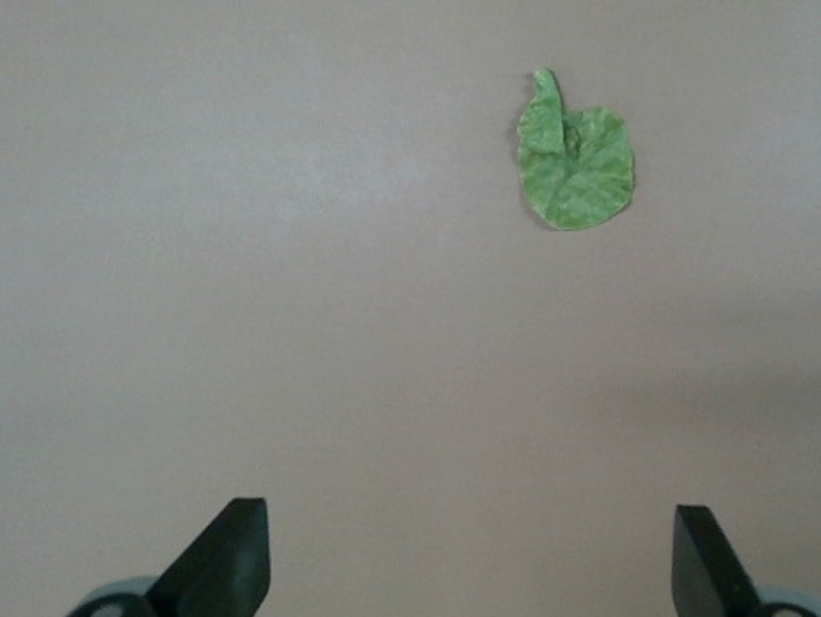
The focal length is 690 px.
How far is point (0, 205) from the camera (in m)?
0.66
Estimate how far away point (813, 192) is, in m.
0.64
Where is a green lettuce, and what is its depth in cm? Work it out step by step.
Pixel: (574, 160)
Opposite edges: (518, 150), (631, 150)
Span in the image = 631 - 518 = 113 px
True span ≈ 10.5 cm
Distance from the camera = focal length · true span / span in the image = 690 · 10.5 / 113 = 64.1 cm
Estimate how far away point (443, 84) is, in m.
0.64
